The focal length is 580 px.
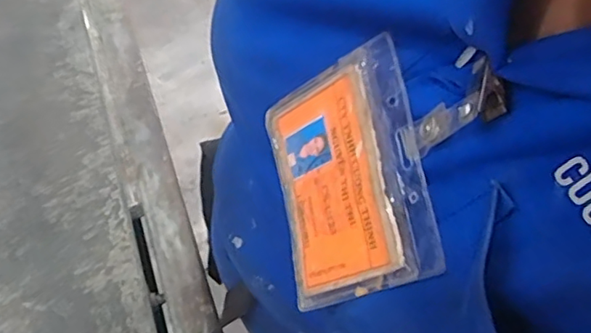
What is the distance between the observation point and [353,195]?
24.9cm

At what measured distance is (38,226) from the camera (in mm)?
653

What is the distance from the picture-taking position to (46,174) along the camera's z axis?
69.3 cm

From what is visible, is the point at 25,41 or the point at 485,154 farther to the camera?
the point at 25,41

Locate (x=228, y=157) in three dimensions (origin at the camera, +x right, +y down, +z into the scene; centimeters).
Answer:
(-4.9, -0.7, 42.3)

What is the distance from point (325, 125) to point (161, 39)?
5.478 feet

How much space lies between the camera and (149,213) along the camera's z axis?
0.67 meters

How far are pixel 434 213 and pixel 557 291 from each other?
0.164ft

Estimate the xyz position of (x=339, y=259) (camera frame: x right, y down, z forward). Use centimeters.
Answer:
(1.9, 4.1, 25.3)

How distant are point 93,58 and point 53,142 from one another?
5.72 inches

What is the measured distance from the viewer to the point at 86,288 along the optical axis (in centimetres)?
61.0

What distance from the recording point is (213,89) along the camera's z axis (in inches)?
65.52

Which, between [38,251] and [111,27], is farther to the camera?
[111,27]

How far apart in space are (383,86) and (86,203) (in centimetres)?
51.8

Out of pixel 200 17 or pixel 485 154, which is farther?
pixel 200 17

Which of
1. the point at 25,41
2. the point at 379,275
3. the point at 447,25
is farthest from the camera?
the point at 25,41

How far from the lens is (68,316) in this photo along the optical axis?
59.1cm

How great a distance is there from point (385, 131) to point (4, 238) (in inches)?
21.58

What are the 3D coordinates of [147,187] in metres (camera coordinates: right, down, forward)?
(-0.178, 0.026, 0.694)

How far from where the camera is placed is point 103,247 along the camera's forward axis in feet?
2.10

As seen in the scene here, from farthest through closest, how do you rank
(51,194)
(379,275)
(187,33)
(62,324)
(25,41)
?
1. (187,33)
2. (25,41)
3. (51,194)
4. (62,324)
5. (379,275)

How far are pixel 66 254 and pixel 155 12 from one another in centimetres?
155.1

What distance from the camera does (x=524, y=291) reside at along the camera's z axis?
200 mm
